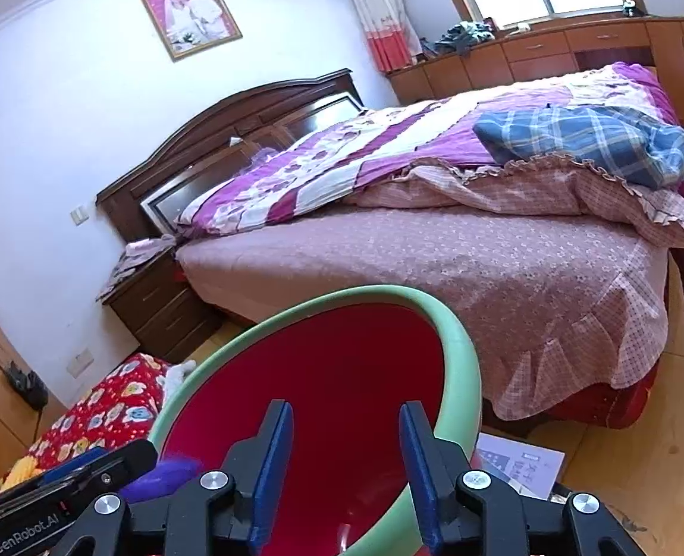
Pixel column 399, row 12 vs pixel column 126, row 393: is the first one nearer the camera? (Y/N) N
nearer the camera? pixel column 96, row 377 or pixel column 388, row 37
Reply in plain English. Of pixel column 388, row 37 and pixel column 96, row 377, the one nearer the lens is pixel column 96, row 377.
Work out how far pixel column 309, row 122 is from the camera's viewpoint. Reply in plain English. The distance between the lens and pixel column 309, row 122 is 2.5 metres.
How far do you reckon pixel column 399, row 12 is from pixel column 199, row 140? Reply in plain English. Measured point to point, pixel column 399, row 12 and pixel column 199, row 140 are 2.2 metres apart.
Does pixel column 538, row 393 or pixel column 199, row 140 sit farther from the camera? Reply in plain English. Of the two, pixel column 538, row 393 and pixel column 199, row 140, the farther is pixel column 199, row 140.
